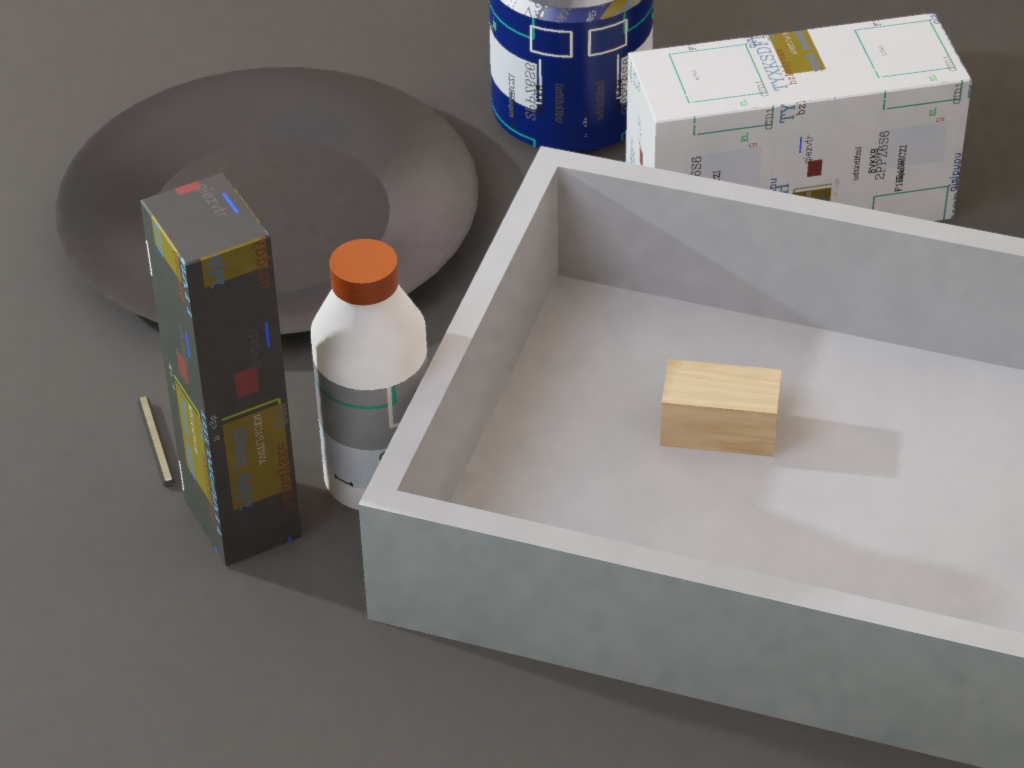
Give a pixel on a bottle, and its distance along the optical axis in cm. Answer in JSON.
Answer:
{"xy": [364, 364], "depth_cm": 113.6}

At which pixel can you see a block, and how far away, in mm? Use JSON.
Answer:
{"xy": [720, 407], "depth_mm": 1203}

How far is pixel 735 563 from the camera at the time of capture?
3.839 feet

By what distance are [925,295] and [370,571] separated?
31.7 centimetres

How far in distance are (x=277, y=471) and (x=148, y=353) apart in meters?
0.160

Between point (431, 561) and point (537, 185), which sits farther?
point (537, 185)

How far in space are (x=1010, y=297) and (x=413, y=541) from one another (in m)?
0.329

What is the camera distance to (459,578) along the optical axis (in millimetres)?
1113

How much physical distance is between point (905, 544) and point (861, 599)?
126 mm

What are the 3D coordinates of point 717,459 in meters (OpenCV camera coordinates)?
(0.098, 0.036, 1.219)

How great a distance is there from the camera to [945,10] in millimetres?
1486

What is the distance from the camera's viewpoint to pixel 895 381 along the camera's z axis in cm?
125.6

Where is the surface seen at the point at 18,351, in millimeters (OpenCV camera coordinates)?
(-249, -16, 1285)

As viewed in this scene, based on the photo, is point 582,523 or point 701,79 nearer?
point 582,523

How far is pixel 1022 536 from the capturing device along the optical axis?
1180mm

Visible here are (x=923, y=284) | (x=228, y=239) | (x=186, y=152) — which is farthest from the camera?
(x=186, y=152)

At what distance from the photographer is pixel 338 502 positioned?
1.206 meters

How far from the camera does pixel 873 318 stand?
126.9 cm

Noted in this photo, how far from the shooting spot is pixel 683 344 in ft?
4.192
